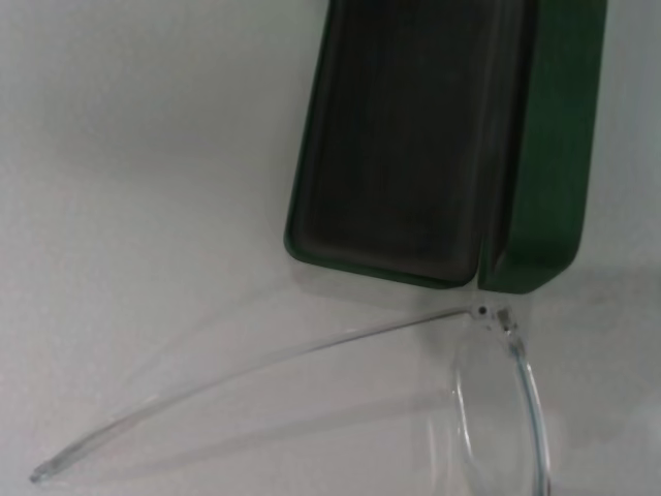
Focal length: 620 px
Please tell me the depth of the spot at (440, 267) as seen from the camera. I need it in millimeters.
210

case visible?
Yes

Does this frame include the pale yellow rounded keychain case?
No

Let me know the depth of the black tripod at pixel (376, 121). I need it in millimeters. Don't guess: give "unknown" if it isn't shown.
unknown

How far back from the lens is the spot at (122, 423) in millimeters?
204

